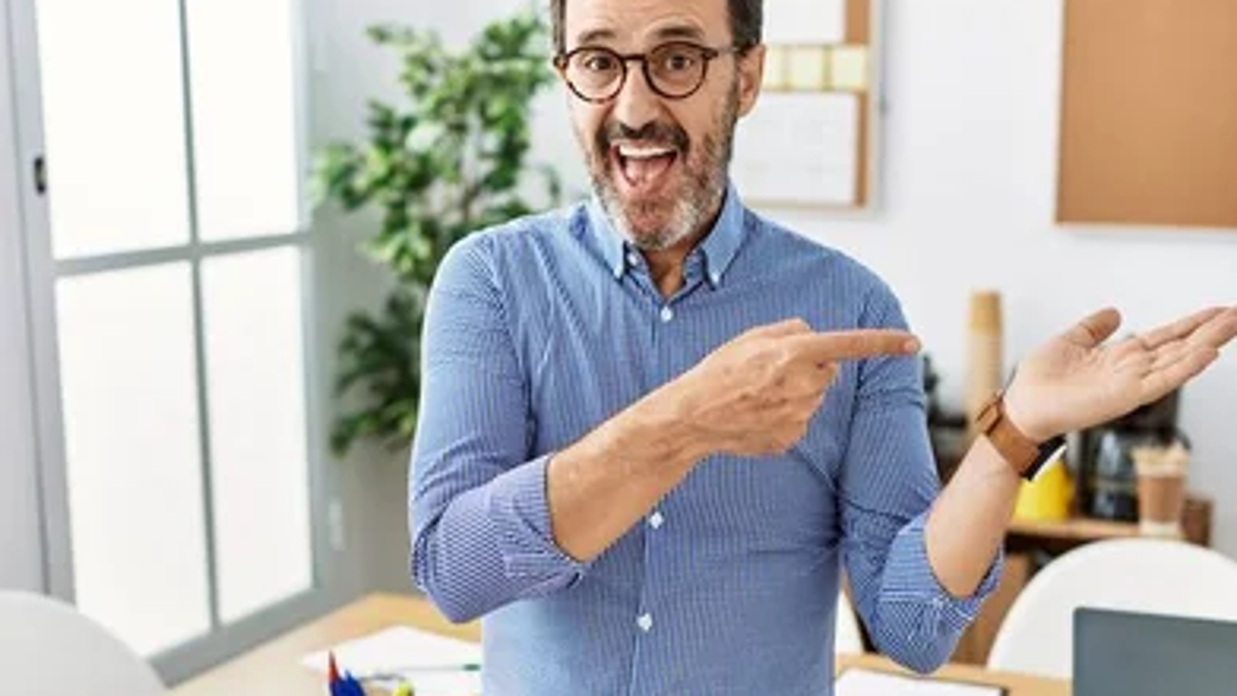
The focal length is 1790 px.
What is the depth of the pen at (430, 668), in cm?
245.5
